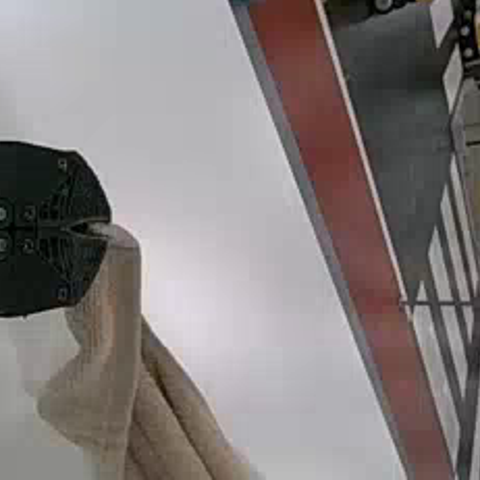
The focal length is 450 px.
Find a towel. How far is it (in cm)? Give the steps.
Position in the image: (123, 437)
Opposite edges: (49, 423), (174, 358)
Apparent size = √((174 − 49)² + (423 − 358)²) = 141 px
True size ≈ 11.8 cm
Distance from the camera = focal length × true size / apparent size = 450 × 11.8 / 141 = 37.7 cm
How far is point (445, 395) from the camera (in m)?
4.725
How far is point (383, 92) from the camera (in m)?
3.839
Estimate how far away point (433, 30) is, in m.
5.838
